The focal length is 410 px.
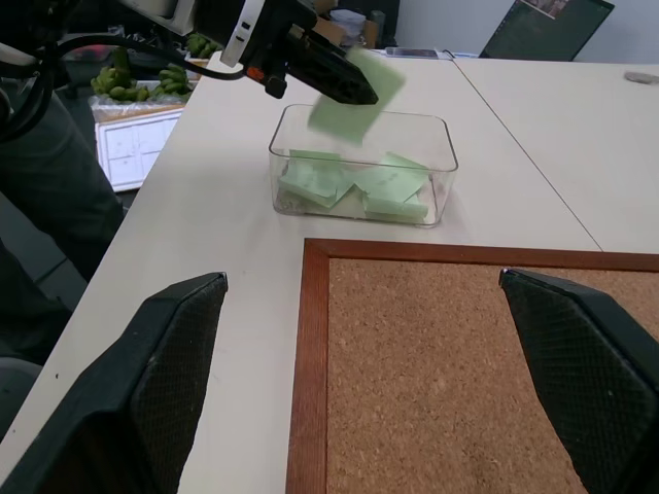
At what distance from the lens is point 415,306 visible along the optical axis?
291 mm

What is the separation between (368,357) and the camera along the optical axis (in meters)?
0.258

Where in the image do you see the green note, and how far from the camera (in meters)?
(347,118), 0.311 meters

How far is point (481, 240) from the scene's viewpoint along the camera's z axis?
1.171ft

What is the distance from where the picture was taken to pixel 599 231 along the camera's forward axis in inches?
14.80

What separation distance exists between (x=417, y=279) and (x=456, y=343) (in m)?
0.060

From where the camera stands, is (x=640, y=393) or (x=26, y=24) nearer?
(x=640, y=393)

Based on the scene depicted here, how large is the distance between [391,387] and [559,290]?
180 mm

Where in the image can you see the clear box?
(360, 207)

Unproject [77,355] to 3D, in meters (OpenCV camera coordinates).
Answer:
(-0.158, 0.069, 0.257)

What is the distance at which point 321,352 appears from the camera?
254mm

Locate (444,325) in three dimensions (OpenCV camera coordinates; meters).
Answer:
(0.082, 0.054, 0.279)

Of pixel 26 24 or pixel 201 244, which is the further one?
pixel 201 244

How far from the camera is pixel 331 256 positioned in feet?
1.068

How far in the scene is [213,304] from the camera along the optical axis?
93 mm

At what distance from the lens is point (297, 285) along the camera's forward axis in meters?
0.304

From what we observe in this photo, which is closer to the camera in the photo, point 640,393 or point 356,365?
point 640,393

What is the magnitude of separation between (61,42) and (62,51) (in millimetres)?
16

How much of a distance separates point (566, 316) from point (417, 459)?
0.169 meters
